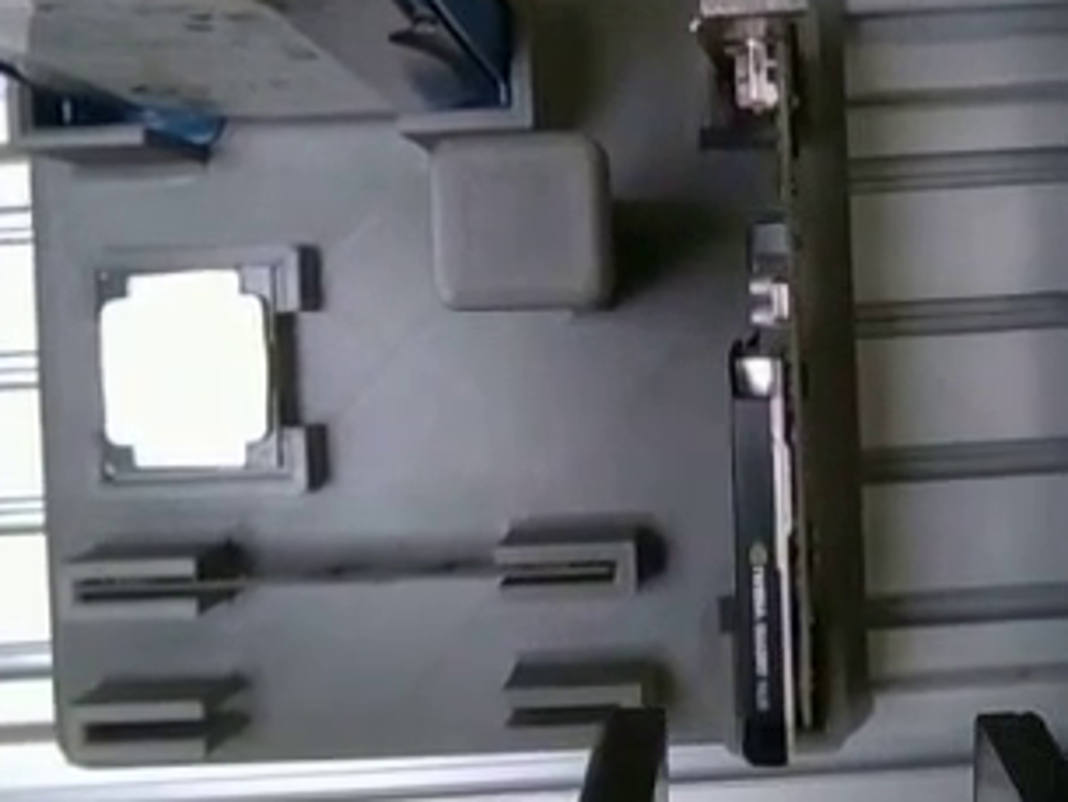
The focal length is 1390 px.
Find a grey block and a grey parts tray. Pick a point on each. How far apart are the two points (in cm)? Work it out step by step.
Grey block: at (519, 204), depth ≈ 22.7 cm
Grey parts tray: at (463, 548), depth ≈ 36.7 cm
Offset in the image plane ≈ 8.6 cm
Depth offset = 36.7 - 22.7 = 14.0 cm
Straight-line distance = √(offset in the image plane² + depth offset²) = √(8.6² + 14.0²) = 16.4 cm
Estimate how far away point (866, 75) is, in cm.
37.2
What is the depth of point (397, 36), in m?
0.28
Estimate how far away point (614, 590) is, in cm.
34.5
